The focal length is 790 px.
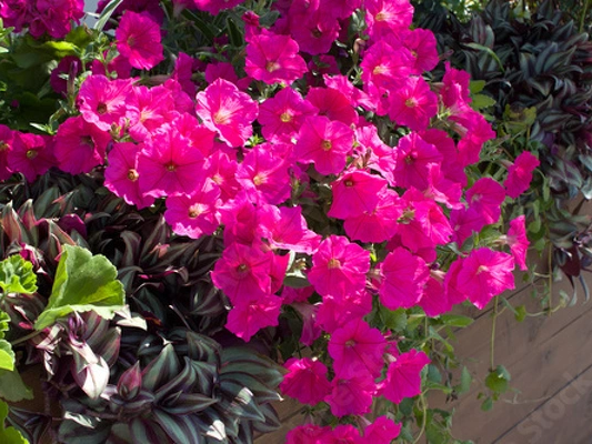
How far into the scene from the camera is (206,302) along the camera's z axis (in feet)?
3.37

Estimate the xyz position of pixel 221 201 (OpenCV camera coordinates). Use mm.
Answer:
(-96, -27, 1026)

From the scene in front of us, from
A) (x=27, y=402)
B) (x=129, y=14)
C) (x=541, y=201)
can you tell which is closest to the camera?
(x=27, y=402)

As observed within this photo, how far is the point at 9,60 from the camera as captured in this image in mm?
1402

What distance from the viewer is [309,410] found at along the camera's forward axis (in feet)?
3.93

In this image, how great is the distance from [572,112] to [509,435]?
80cm

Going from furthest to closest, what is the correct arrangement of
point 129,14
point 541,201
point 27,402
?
point 541,201 → point 129,14 → point 27,402

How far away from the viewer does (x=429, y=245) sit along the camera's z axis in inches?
44.1

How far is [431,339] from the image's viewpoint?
4.79 ft

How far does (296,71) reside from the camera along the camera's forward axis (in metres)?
1.22

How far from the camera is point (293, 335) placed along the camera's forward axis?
3.78ft

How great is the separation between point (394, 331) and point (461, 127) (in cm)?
36

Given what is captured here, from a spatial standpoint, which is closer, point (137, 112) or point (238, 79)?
point (137, 112)

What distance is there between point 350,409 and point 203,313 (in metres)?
0.24

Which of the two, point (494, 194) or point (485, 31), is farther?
point (485, 31)

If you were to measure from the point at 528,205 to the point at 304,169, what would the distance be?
28.5 inches

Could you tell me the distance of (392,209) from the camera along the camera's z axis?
107 cm

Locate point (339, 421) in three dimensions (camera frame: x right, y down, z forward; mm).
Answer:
(66, 302, 1199)

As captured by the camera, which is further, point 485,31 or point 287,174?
point 485,31

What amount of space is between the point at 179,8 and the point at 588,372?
1497 millimetres

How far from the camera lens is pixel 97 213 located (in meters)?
1.05

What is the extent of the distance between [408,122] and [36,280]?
2.11 feet

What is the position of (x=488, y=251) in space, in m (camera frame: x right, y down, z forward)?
(0.28, 0.04, 1.17)
